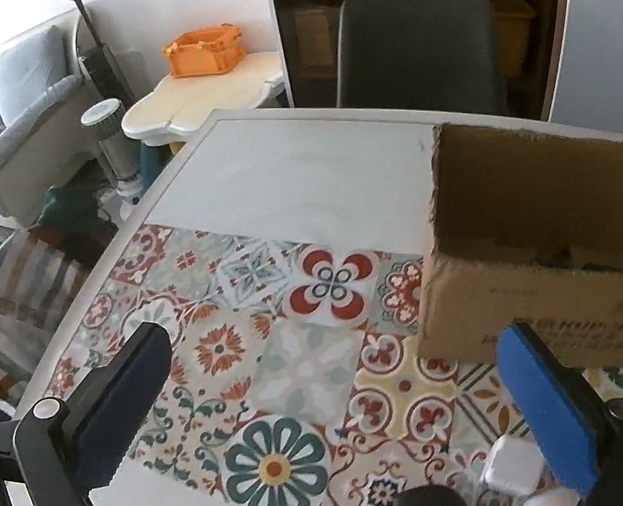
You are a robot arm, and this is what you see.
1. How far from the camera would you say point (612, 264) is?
13.4 inches.
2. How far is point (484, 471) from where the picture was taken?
10.0 inches.
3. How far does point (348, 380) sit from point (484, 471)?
5.7 inches.
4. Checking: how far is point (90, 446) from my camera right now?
2.6 inches.
